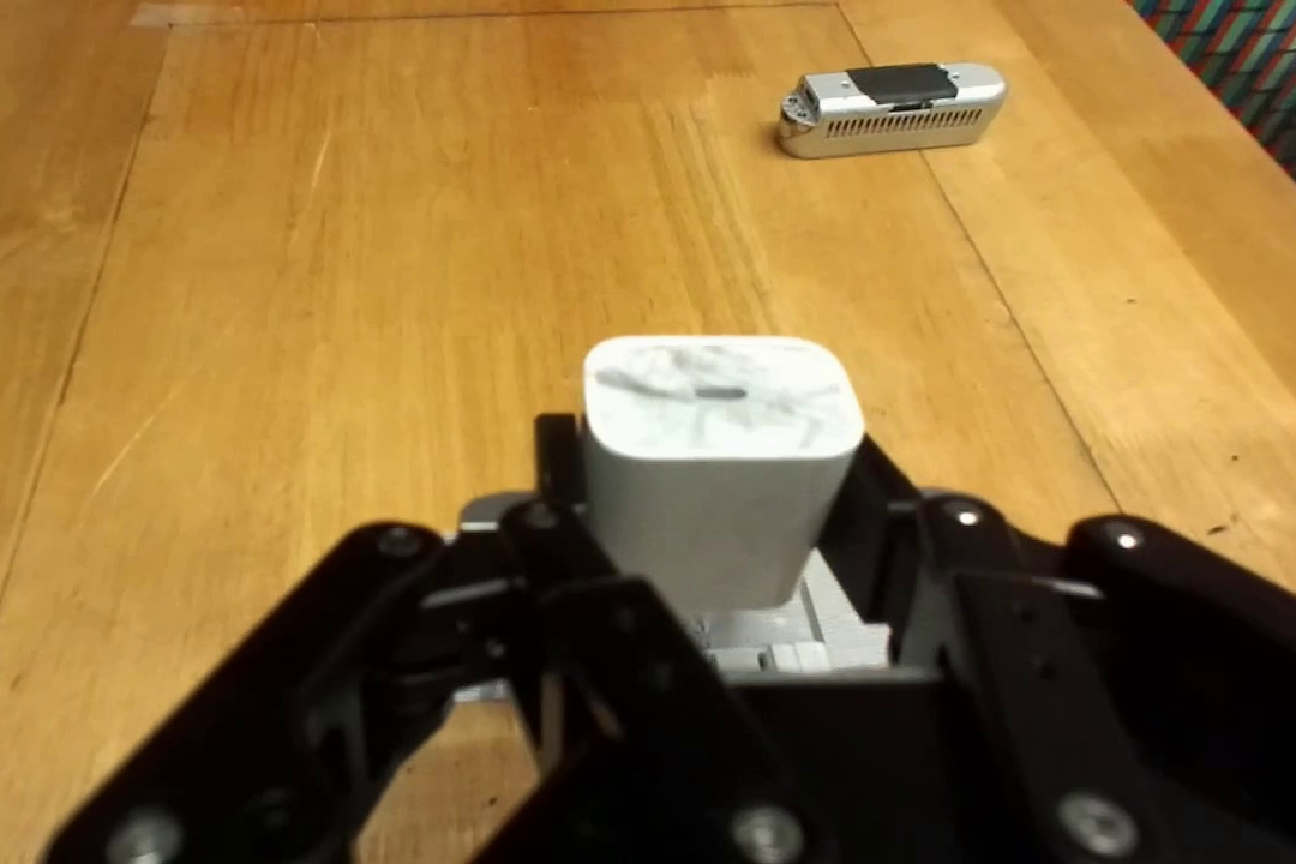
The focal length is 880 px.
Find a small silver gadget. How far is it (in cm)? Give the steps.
Position in the image: (873, 109)
Edges: (781, 118), (1004, 98)
Apparent size = sqrt((1004 - 781)^2 + (118 - 98)^2) = 224 px
True size ≈ 8.8 cm
Depth = focal length * true size / apparent size = 880 * 8.8 / 224 = 34.6 cm
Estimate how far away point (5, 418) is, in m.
0.261
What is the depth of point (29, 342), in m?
0.279
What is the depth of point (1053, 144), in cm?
36.2
